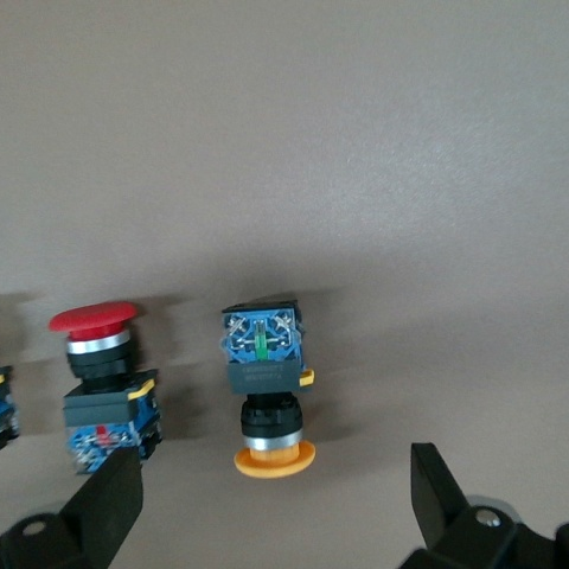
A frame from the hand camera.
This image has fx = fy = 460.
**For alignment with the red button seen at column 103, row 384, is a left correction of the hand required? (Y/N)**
Y

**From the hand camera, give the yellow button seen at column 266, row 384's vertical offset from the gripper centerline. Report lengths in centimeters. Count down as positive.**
-0.8

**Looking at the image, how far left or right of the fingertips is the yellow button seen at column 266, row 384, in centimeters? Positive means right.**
-0.8

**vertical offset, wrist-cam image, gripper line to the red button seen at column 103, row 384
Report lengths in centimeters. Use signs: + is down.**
-0.4

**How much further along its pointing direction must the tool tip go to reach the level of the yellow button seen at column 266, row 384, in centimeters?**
5.3

